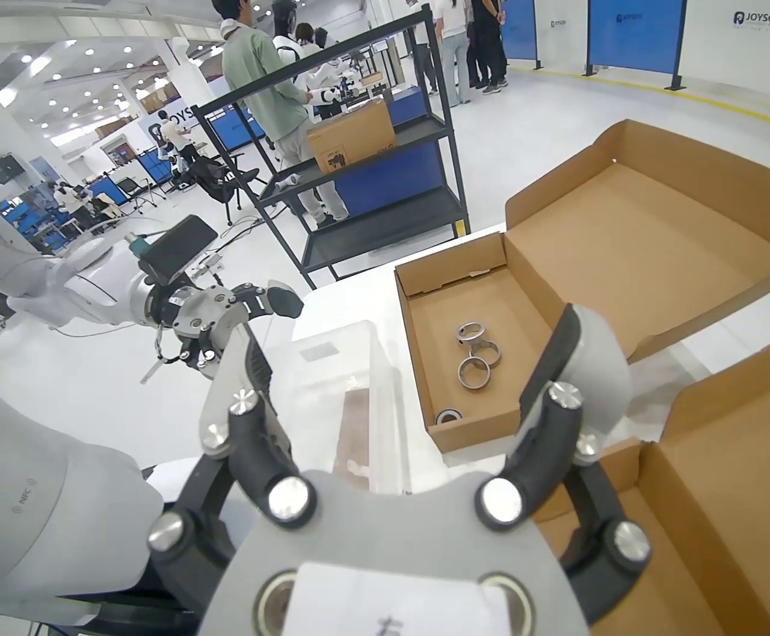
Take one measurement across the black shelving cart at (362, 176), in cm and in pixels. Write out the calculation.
Physical size ≈ 75.0 cm
Opposite edges: (309, 56), (392, 243)
Apparent size = √((392 - 309)² + (243 - 56)²) = 205 px
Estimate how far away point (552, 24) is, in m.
3.795
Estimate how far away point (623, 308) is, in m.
0.331
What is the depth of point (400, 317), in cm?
55.5
